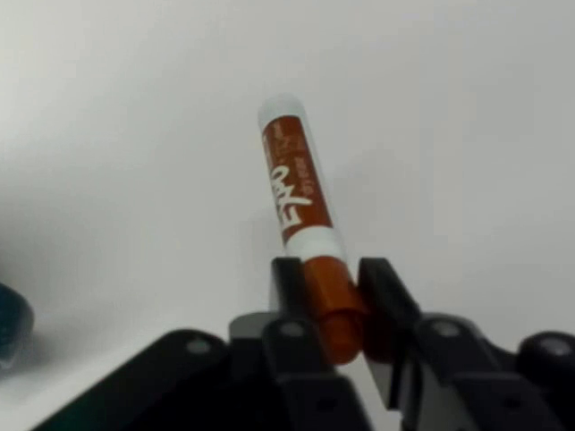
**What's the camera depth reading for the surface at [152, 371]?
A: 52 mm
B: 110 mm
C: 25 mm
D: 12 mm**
B

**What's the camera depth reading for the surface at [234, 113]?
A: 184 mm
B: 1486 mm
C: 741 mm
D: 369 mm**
D

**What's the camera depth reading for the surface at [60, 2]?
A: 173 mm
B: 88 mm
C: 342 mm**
C

